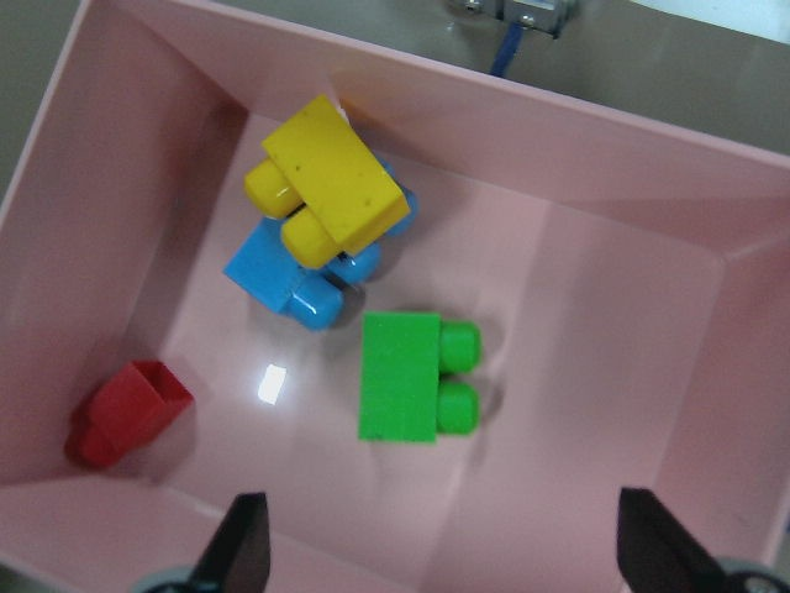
### Find the offset of the pink box seen at <612, 243> from the fingertip point, expressed in the gripper frame. Answer in a sentence.
Measured from the fingertips in the gripper frame, the pink box seen at <612, 243> lies 0.100 m to the right, 0.069 m up and 0.149 m forward.

### How far is the red block seen at <143, 398> displaced sideways from the gripper fingers? Answer in a sentence.
The lateral move that lines the hand up with the red block seen at <143, 398> is 0.144 m to the left.

### Work out how far the red block seen at <143, 398> is from the camera's viewpoint. Answer in a sentence.
From the lens, the red block seen at <143, 398> is about 0.298 m away.

